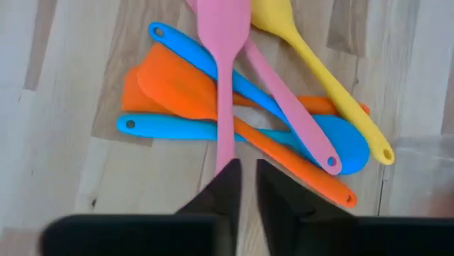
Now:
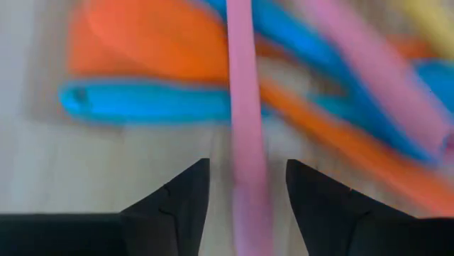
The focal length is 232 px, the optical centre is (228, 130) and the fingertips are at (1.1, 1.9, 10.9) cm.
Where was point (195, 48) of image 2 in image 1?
[198, 97]
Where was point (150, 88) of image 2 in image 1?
[171, 120]
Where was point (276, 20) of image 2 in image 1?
[246, 82]
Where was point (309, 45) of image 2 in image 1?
[263, 101]
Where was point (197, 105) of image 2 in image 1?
[197, 132]
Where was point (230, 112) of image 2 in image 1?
[216, 136]
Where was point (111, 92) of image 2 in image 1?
[148, 121]
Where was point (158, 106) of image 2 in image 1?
[175, 131]
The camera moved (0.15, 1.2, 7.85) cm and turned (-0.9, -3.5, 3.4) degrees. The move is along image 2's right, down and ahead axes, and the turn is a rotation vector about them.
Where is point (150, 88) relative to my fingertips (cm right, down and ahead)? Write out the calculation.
Match in image 1: (171, 120)
Lens distortion: small
With the camera's turn undone = (171, 120) rotated by (0.9, 3.5, -3.4) degrees = (185, 119)
Shift in x = 185 − 150 = 35 px
Pixels from centre = 185 − 228 = -43 px
Depth = (focal length × move right − pixels from centre × move ahead) ÷ shift = (232 × 0.15 − (-43) × 7.85) ÷ 35 = (34.8 − (-337.55)) ÷ 35 = 372.35 ÷ 35 = 10.6 cm
Right of the camera = (x − centre x) × depth ÷ focal length = (150 − 228) × 10.6 ÷ 232 = -3.6 cm
Down from the camera = (y − centre y) × depth ÷ focal length = (88 − 130) × 10.6 ÷ 232 = -1.9 cm
From the fingertips = (right, down, depth) − fingertips = (-3.6, -1.9, 10.6) − (1.1, 1.9, 10.9) = (-4.7, -3.8, -0.3) cm
Between the fingers? no
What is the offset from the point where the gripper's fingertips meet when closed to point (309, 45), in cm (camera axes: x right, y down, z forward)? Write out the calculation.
Match in image 1: (263, 101)
Lens distortion: small
With the camera's turn undone = (263, 101) rotated by (0.9, 3.5, -3.4) degrees = (276, 94)
Shift in y = 94 − 45 = 49 px
Pixels from centre = 94 − 130 = -36 px
Depth = (focal length × move down − pixels from centre × move ahead) ÷ shift = (232 × 1.2 − (-36) × 7.85) ÷ 49 = (278.4 − (-282.6)) ÷ 49 = 561 ÷ 49 = 11.4 cm
Right of the camera = (x − centre x) × depth ÷ focal length = (309 − 228) × 11.4 ÷ 232 = 4.0 cm
Down from the camera = (y − centre y) × depth ÷ focal length = (45 − 130) × 11.4 ÷ 232 = -4.2 cm
From the fingertips = (right, down, depth) − fingertips = (4.0, -4.2, 11.4) − (1.1, 1.9, 10.9) = (2.9, -6.1, 0.5) cm
Between the fingers? no
